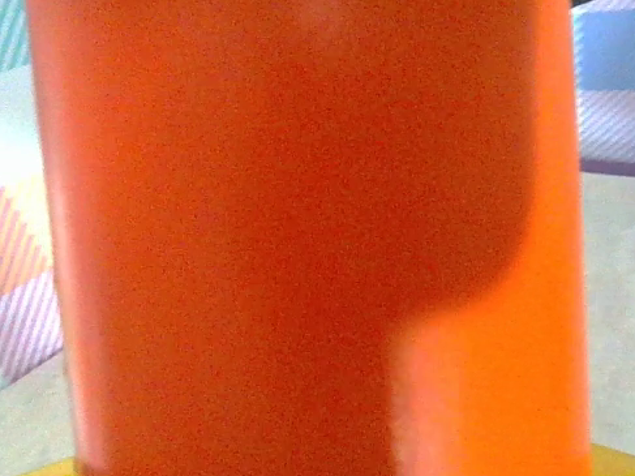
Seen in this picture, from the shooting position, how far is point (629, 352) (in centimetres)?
34.5

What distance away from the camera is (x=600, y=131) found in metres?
0.61

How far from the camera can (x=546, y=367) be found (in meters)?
0.05

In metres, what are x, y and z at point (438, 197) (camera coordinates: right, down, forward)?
(0.011, -0.004, 0.046)

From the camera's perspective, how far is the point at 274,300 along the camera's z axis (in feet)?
0.15

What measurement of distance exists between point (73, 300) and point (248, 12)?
0.03 m

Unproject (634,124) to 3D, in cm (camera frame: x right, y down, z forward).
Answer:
(37.4, -13.4, 58.3)

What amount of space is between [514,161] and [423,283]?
0.049ft

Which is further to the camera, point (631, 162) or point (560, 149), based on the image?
point (631, 162)

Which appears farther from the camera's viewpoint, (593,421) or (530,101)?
(593,421)

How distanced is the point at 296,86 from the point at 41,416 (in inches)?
19.38

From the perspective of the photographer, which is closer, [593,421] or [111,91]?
[111,91]

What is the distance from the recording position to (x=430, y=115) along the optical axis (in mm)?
46

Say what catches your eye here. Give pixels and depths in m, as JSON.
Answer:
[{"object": "bright orange vial", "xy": [303, 256], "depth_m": 0.046}]

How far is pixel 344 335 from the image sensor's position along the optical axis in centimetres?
4.6

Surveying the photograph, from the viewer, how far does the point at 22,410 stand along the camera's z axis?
46.0cm

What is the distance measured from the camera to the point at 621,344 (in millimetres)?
353

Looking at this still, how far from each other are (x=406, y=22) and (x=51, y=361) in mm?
559
